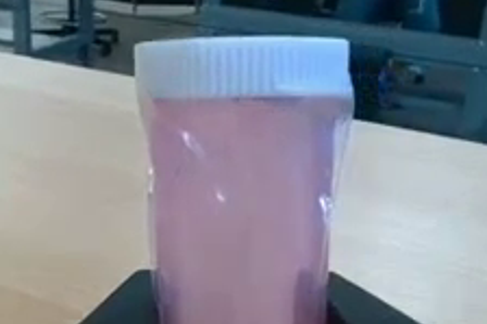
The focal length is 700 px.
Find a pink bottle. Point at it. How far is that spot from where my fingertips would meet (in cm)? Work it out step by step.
Where the fingertips would meet: at (237, 302), depth ~ 10.9 cm
Pink bottle: at (240, 309), depth ~ 8.4 cm
Ahead = object depth - fingertip depth = 8.4 - 10.9 = -2.5 cm
Right of the fingertips ~ -0.2 cm
Down from the fingertips ~ -0.3 cm
Total distance = sqrt(ahead**2 + right**2 + down**2) = sqrt((-2.5)**2 + (-0.2)**2 + (-0.3)**2) = 2.5 cm
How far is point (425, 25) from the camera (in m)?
2.929
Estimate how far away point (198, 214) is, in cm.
8.4
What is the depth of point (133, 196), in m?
0.202
